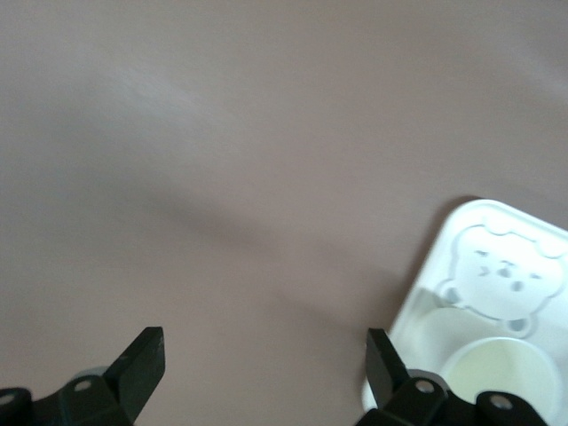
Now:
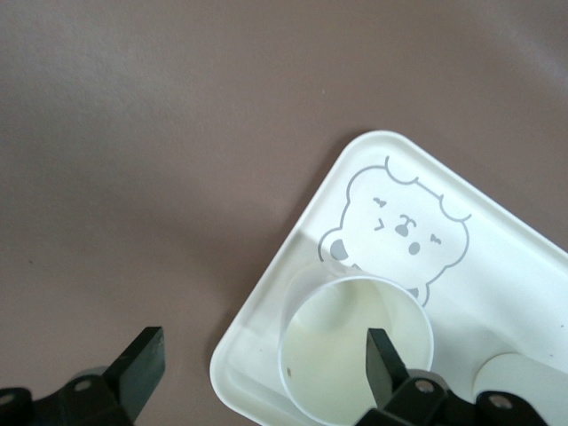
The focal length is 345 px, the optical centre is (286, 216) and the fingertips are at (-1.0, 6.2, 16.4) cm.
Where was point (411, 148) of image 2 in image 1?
[504, 209]
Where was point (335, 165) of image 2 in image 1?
[441, 230]
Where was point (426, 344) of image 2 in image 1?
[551, 387]
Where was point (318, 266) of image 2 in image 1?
[439, 313]
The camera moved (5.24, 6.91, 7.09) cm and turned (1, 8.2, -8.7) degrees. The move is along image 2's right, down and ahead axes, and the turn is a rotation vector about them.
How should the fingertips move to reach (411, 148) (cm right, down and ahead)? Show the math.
Match in image 1: (504, 209)
Lens distortion: small
Without the rotation = (504, 209) rotated by (-1, -8.2, 8.7) degrees = (439, 242)
Shift in y = 242 - 148 = 94 px
Pixels from centre = 242 - 216 = 26 px
Depth = (focal length × move down - pixels from centre × move ahead) / shift = (345 × 6.91 - 26 × 7.09) / 94 = (2383.95 - 184.34) / 94 = 2199.61 / 94 = 23.4 cm
Right of the camera = (x - centre x) × depth / focal length = (411 - 286) × 23.4 / 345 = 8.5 cm
Down from the camera = (y - centre y) × depth / focal length = (148 - 216) × 23.4 / 345 = -4.6 cm
Offset = (right, down, depth) - fingertips = (8.5, -4.6, 23.4) - (-1.0, 6.2, 16.4) = (9.5, -10.8, 7.0) cm
Between the fingers? no
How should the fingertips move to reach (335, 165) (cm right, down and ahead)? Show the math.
Match in image 1: (441, 230)
Lens distortion: small
Without the rotation = (441, 230) rotated by (-1, -8.2, 8.7) degrees = (381, 254)
Shift in y = 254 - 165 = 89 px
Pixels from centre = 254 - 216 = 38 px
Depth = (focal length × move down - pixels from centre × move ahead) / shift = (345 × 6.91 - 38 × 7.09) / 89 = (2383.95 - 269.42) / 89 = 2114.53 / 89 = 23.8 cm
Right of the camera = (x - centre x) × depth / focal length = (335 - 286) × 23.8 / 345 = 3.4 cm
Down from the camera = (y - centre y) × depth / focal length = (165 - 216) × 23.8 / 345 = -3.5 cm
Offset = (right, down, depth) - fingertips = (3.4, -3.5, 23.8) - (-1.0, 6.2, 16.4) = (4.4, -9.7, 7.4) cm
Between the fingers? no
